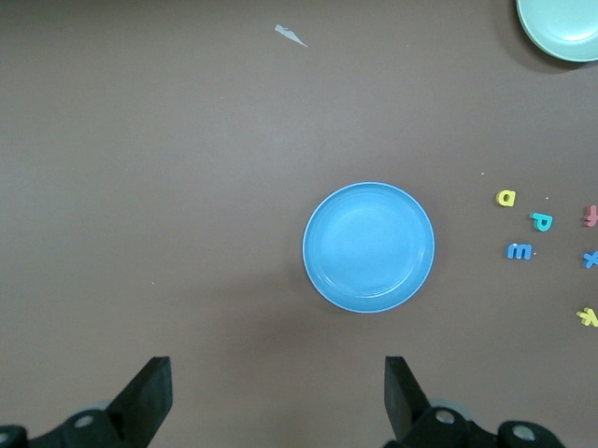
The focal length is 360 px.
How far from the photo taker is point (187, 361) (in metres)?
0.575

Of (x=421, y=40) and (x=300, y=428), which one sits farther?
(x=300, y=428)

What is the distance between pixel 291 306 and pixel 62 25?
535mm

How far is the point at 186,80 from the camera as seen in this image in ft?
1.745

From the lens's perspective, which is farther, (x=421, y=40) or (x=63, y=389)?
(x=63, y=389)

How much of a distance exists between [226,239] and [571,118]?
0.557 meters

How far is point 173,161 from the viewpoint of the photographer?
54.3cm

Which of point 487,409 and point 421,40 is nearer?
point 421,40

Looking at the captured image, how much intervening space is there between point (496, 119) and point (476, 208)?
137 mm

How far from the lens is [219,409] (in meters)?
0.583

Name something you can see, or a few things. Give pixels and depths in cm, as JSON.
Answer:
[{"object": "blue plate", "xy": [368, 246], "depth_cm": 55.6}]

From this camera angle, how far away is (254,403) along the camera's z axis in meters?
0.583

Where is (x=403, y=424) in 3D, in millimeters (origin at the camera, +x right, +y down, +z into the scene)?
(35, 67, 123)

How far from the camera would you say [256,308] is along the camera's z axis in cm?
56.8

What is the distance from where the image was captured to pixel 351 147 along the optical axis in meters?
0.546

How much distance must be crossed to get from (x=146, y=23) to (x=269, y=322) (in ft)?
1.583

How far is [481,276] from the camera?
56.8cm

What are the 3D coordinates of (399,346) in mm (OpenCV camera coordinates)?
(156, 190, 577)
